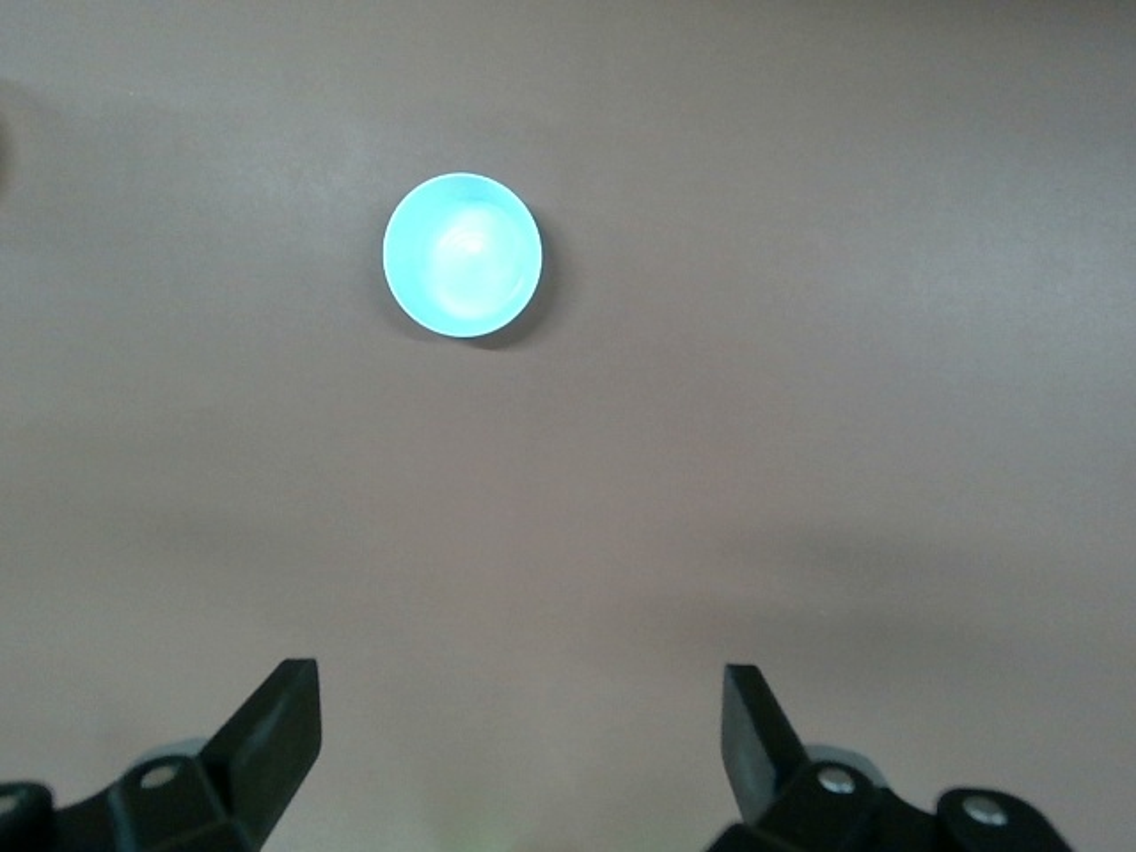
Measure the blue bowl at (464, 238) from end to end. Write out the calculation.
True span ≈ 12.0 cm
Opposite edges: (462, 174), (462, 336)
Apparent span = 336 − 174 = 162 px
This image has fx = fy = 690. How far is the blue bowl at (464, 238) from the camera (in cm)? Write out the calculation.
Depth = focal length × true span / apparent span = 690 × 12.0 / 162 = 51.1 cm
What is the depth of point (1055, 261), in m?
0.53
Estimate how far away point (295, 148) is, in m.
0.54
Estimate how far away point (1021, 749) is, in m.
0.59
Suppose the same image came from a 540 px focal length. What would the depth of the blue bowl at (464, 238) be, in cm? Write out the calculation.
Depth = focal length × true span / apparent span = 540 × 12.0 / 162 = 40.0 cm
